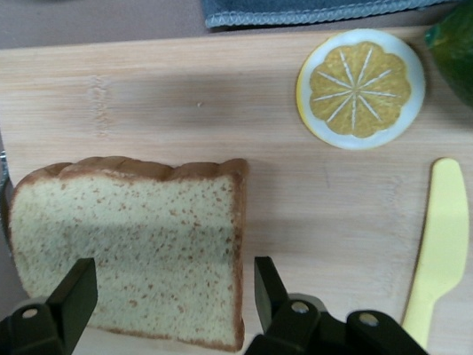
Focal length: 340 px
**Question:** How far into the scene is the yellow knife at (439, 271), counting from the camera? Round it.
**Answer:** about 18 cm

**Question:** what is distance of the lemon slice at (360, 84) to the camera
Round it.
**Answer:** about 16 cm

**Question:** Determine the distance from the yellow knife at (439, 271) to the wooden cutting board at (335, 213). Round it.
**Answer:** about 6 cm

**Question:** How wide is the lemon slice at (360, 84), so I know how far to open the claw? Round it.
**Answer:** about 6 cm

